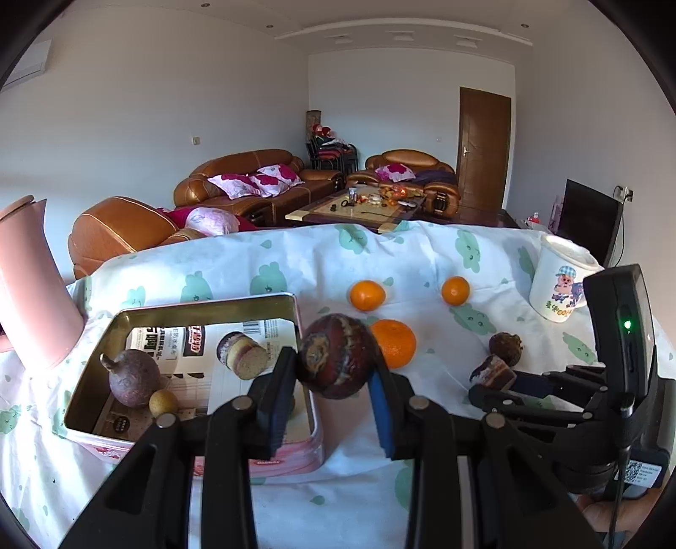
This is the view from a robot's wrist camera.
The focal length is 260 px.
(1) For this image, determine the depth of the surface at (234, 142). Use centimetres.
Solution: 265.9 centimetres
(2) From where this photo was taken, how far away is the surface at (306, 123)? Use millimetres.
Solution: 3890 millimetres
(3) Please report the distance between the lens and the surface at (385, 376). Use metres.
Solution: 0.092 metres
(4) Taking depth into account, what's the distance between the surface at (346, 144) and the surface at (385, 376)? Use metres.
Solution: 4.552 metres
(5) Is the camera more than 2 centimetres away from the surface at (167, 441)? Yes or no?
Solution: Yes
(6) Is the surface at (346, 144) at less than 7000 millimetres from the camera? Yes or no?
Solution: Yes
